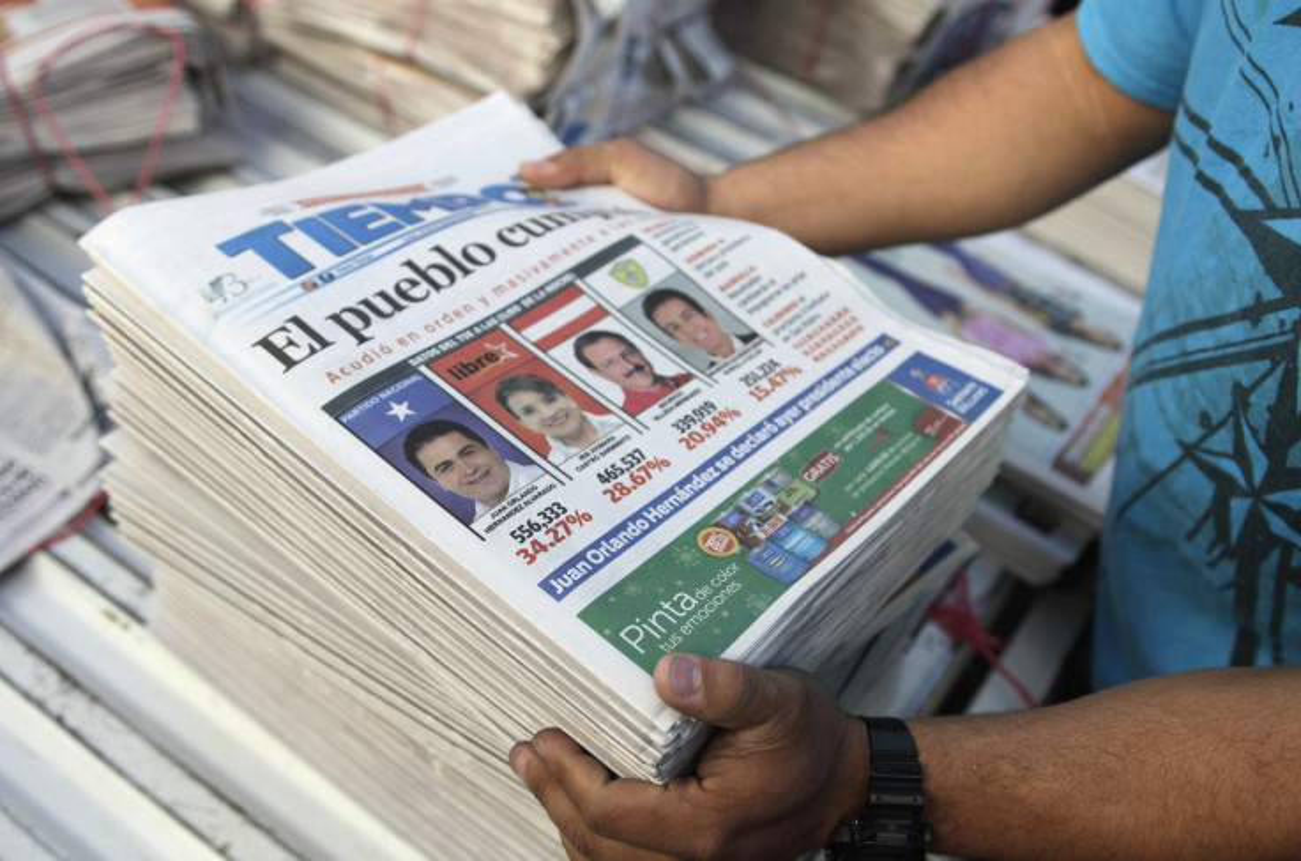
[request] Compute the depth of the newspaper front page in camera coordinates. (Unit: cm) Answer in a sentence.
[reply] The newspaper front page sits about 57.2 cm away.
[request] how long is the newspaper front page
(Unit: cm) Answer in a sentence.
[reply] It measures roughly 36.0 cm.
